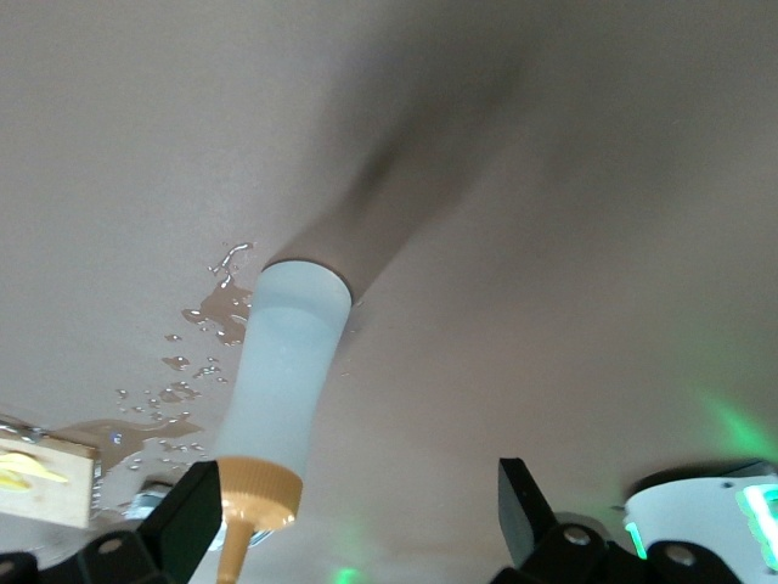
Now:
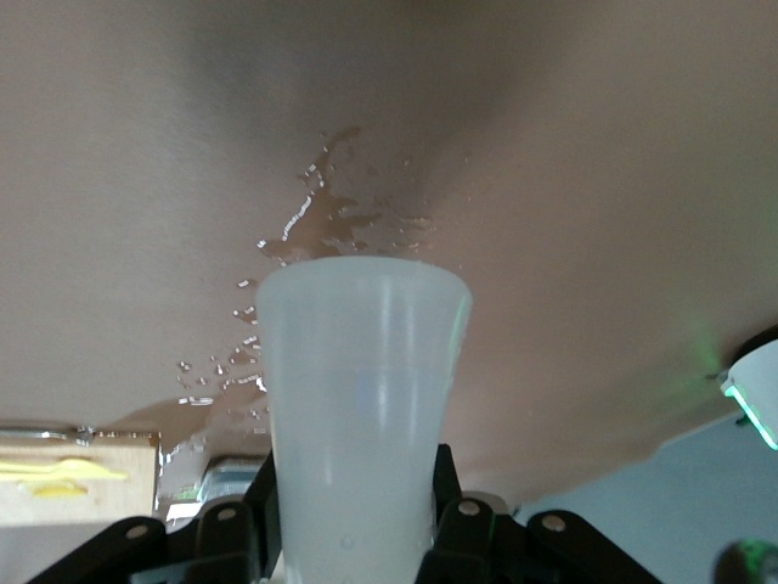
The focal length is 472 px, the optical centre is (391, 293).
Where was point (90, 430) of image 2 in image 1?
[39, 430]
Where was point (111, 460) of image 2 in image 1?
[53, 462]
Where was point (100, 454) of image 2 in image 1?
[44, 454]
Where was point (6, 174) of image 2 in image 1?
out of view
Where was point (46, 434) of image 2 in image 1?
[3, 427]
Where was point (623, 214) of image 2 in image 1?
[483, 344]
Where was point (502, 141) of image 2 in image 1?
[366, 272]
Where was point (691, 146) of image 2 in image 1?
[527, 302]
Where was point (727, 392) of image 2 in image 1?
[627, 526]
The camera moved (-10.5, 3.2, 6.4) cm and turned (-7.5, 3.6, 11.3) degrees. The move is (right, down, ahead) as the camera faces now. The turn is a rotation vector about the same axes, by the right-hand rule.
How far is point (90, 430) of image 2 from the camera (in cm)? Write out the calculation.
In image 1: (39, 430)
Lens distortion: small
With the camera's turn undone = (39, 430) rotated by (7.5, -3.6, -11.3) degrees = (34, 439)
Disparity in x = 34 - 90 = -56 px
Pixels from centre = 34 - 391 = -357 px
Depth = (focal length · move right - pixels from centre · move ahead) / disparity = (472 · (-10.5) - (-357) · 6.4) / (-56) = (-4956 - (-2284.8)) / (-56) = -2671.2 / (-56) = 47.7 cm
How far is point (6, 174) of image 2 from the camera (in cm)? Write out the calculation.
In image 1: out of view, so can't triangulate
Depth ≈ 23.5 cm
